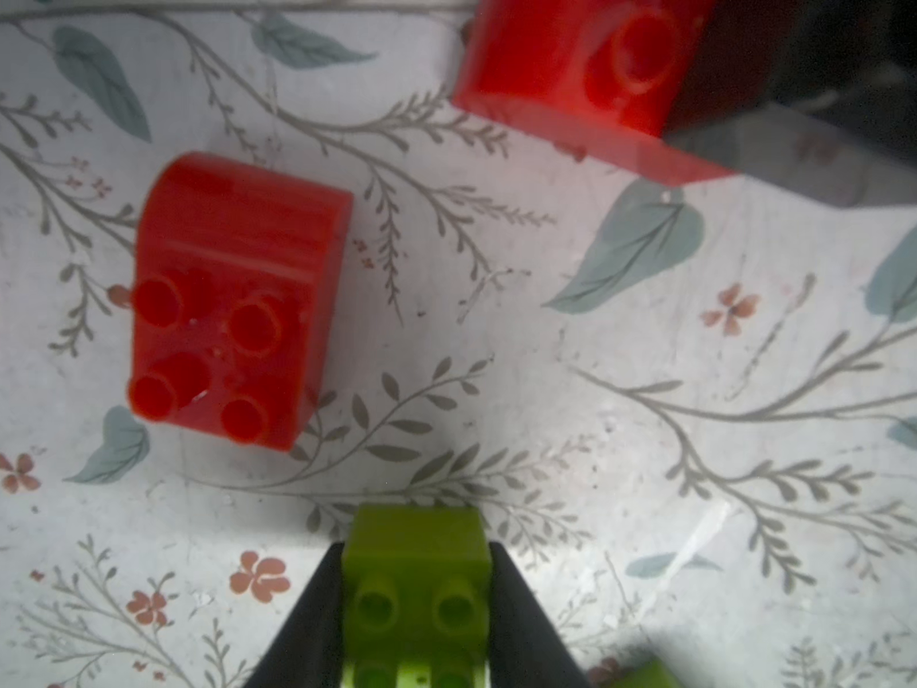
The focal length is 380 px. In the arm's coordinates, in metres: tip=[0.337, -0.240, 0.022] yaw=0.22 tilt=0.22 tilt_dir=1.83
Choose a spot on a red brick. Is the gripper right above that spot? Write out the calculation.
Red brick: at (231, 297)
Where the gripper would land: (413, 560)
Offset right in the image ~ -0.031 m
Offset up in the image ~ 0.063 m
Image right, in the arm's axes = (cos(yaw), sin(yaw)) = (cos(0.22), sin(0.22)) = (0.976, 0.218)
Image up, in the arm's axes = (-sin(yaw), cos(yaw)) = (-0.218, 0.976)
Move = offset right * image right + offset up * image up = -0.031 * (0.976, 0.218) + 0.063 * (-0.218, 0.976) = (-0.044, 0.055) m
New position = tip + move = (0.337, -0.240) + (-0.044, 0.055) = (0.293, -0.185) m
Length of the move = sqrt((-0.044)**2 + 0.055**2) = 0.070 m
Lined up (within 0.02 m)? 0.070 >= 0.02, so no
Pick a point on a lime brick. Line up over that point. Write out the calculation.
Lime brick: at (416, 595)
Where the gripper would land: (413, 560)
Offset right in the image ~ 0.001 m
Offset up in the image ~ 0.007 m, after correcting for the viewing angle (in raw pixels, the point is below the landing spot)
Image right, in the arm's axes = (cos(yaw), sin(yaw)) = (cos(0.22), sin(0.22)) = (0.976, 0.218)
Image up, in the arm's axes = (-sin(yaw), cos(yaw)) = (-0.218, 0.976)
Move = offset right * image right + offset up * image up = 0.001 * (0.976, 0.218) + 0.007 * (-0.218, 0.976) = (-0.001, 0.007) m
New position = tip + move = (0.337, -0.240) + (-0.001, 0.007) = (0.336, -0.233) m
Length of the move = sqrt((-0.001)**2 + 0.007**2) = 0.007 m
Lined up before the move (within 0.02 m)? 0.007 < 0.02, so yes
